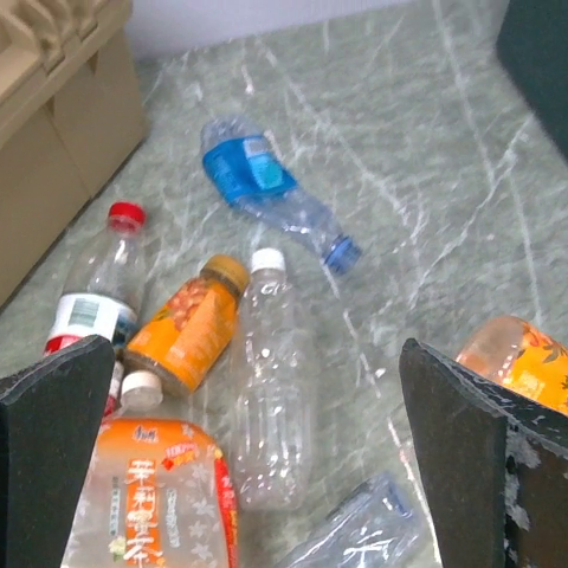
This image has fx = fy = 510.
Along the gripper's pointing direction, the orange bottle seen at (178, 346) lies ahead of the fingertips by 4.9 inches.
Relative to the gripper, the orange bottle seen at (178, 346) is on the left.
